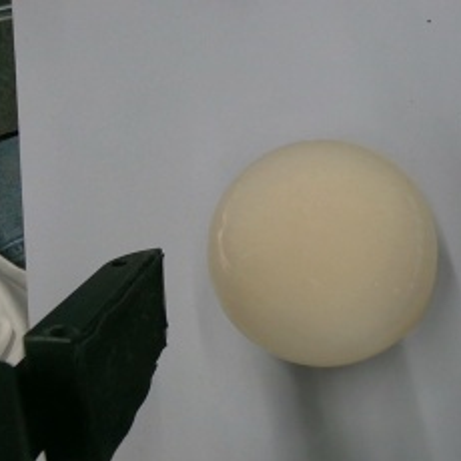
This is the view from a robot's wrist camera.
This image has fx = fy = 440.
> If the arm reached for the image centre instead of the soap bar, which way would it be off from the soap bar, right or left?
A: left
B: right
A
> Suppose the picture is rotated 270 degrees clockwise. Is the soap bar then in the top or bottom half?
A: bottom
B: top
B
